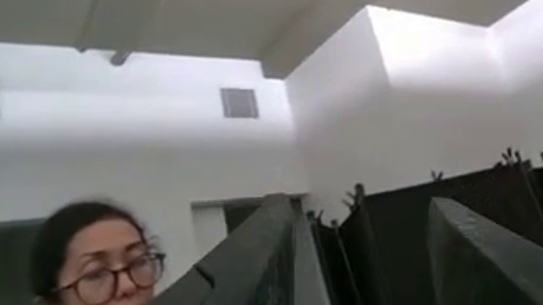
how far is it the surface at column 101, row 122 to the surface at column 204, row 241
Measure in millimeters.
986
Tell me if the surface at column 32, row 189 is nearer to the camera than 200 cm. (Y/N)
N
